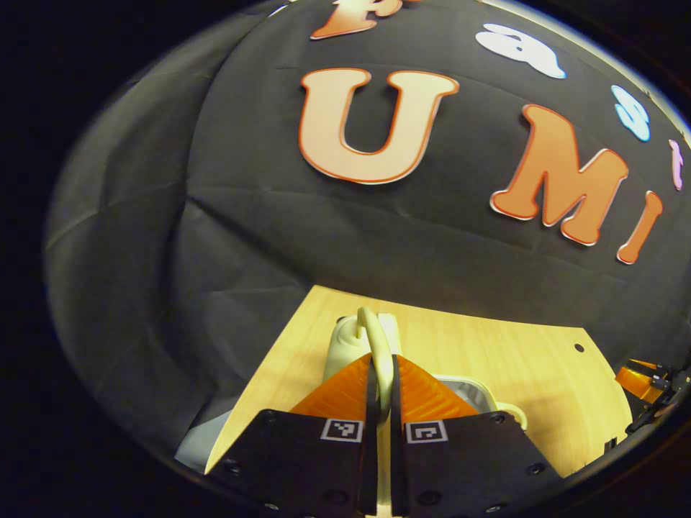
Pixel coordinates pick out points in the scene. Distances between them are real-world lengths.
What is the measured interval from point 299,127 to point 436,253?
428mm

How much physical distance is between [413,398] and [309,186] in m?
0.454

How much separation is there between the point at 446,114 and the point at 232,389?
110.6 cm

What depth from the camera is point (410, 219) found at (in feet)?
1.466

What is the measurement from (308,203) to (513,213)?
43.9 cm

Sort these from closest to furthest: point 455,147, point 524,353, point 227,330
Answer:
1. point 455,147
2. point 524,353
3. point 227,330

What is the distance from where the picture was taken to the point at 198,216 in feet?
1.663

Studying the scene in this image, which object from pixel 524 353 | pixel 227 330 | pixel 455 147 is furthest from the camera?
pixel 227 330

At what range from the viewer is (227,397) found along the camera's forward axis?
2.050 feet

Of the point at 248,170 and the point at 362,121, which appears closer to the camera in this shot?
the point at 362,121

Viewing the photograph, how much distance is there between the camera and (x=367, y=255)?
0.523 meters

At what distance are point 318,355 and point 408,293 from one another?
291mm

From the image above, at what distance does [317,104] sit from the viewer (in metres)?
0.347

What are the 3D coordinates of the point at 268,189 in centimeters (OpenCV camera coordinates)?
(-17.7, -17.4, 47.1)

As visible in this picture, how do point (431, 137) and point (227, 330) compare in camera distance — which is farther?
point (227, 330)

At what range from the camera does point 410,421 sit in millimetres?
68

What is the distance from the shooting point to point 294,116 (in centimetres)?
36.9

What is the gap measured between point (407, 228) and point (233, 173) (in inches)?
16.89

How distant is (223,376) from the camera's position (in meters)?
0.629

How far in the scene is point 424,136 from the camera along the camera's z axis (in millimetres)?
341

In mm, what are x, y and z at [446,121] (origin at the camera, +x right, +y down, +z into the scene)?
(170, -289, 313)

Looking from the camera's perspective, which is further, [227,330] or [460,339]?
[227,330]

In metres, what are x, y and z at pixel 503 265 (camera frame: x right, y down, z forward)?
(0.376, 0.018, 0.452)
